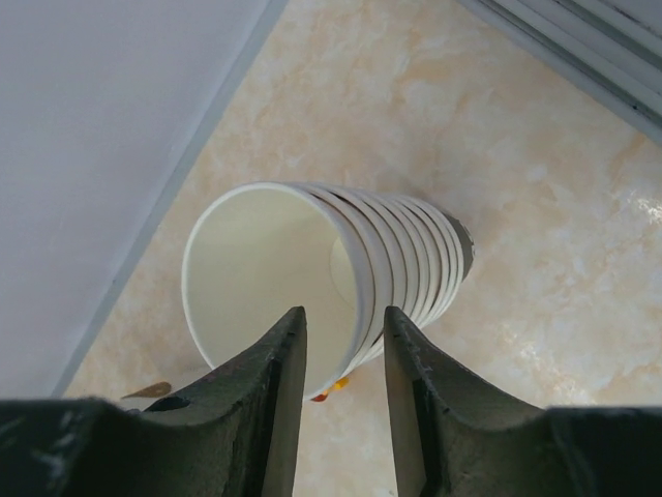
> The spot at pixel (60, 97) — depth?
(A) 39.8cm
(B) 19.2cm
A
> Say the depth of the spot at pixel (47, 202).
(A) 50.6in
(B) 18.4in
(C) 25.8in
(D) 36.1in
B
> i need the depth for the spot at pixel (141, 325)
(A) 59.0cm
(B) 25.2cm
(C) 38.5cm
A
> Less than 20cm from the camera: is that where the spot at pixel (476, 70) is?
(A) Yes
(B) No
B
